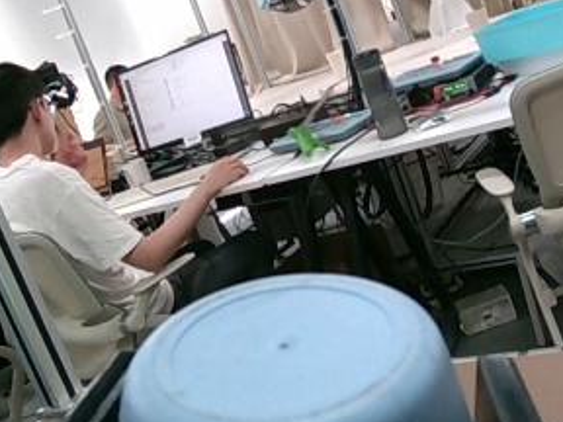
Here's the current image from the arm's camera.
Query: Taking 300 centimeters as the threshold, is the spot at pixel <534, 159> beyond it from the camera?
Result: no
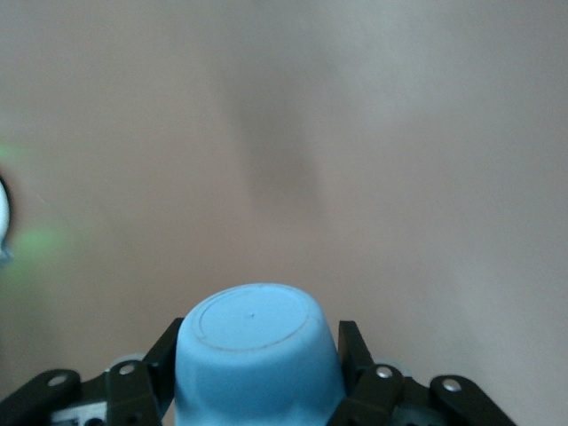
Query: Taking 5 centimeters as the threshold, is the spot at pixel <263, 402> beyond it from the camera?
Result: yes
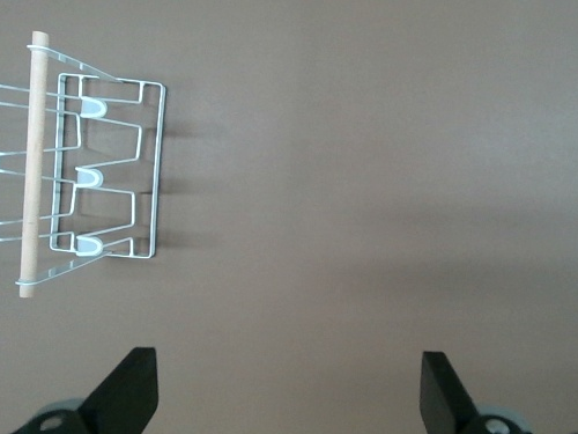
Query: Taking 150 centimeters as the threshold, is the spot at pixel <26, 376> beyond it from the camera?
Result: no
